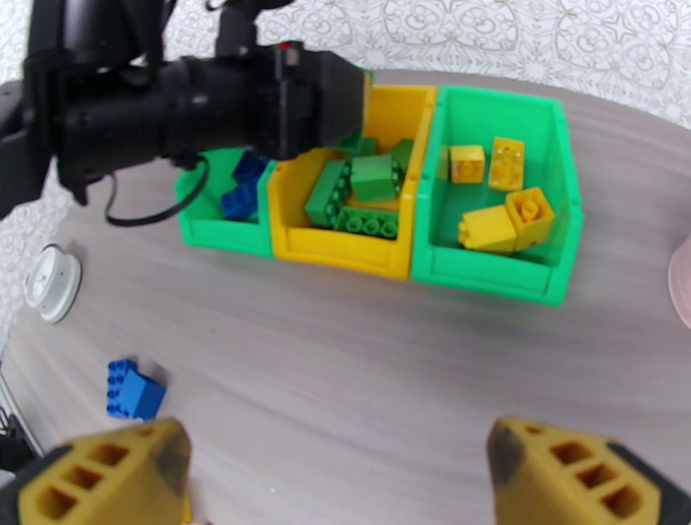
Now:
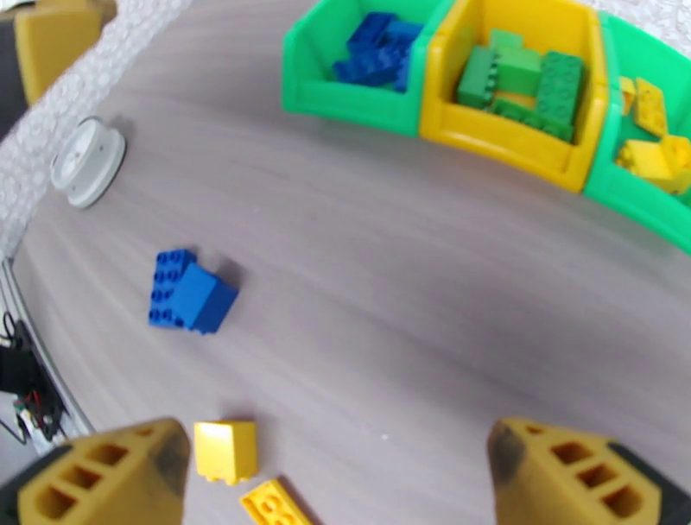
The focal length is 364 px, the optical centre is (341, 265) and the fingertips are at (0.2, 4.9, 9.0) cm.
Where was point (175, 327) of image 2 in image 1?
[125, 417]
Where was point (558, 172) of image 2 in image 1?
[384, 267]
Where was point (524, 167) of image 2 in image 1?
[357, 268]
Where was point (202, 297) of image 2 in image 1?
[138, 394]
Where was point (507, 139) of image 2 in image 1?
[340, 248]
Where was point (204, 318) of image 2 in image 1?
[142, 409]
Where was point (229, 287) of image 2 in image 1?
[159, 386]
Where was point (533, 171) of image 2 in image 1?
[364, 270]
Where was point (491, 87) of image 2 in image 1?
[336, 199]
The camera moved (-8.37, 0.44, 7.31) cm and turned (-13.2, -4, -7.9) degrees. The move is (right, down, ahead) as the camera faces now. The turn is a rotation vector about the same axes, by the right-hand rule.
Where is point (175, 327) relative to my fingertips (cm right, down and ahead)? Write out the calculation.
Match in image 1: (125, 417)
Lens distortion: too large to triangulate
Depth ≈ 25.7 cm
Right of the camera ≈ -12.9 cm
Down from the camera ≈ 4.9 cm
Offset = (right, down, depth) − fingertips = (-12.9, 4.9, 25.7) − (0.2, 4.9, 9.0) = (-13.1, 0.0, 16.7) cm
Between the fingers? no
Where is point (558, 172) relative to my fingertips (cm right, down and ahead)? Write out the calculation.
Match in image 1: (384, 267)
Lens distortion: too large to triangulate
Depth ≈ 19.2 cm
Right of the camera ≈ 13.8 cm
Down from the camera ≈ -5.9 cm
Offset = (right, down, depth) − fingertips = (13.8, -5.9, 19.2) − (0.2, 4.9, 9.0) = (13.6, -10.8, 10.2) cm
Between the fingers? no
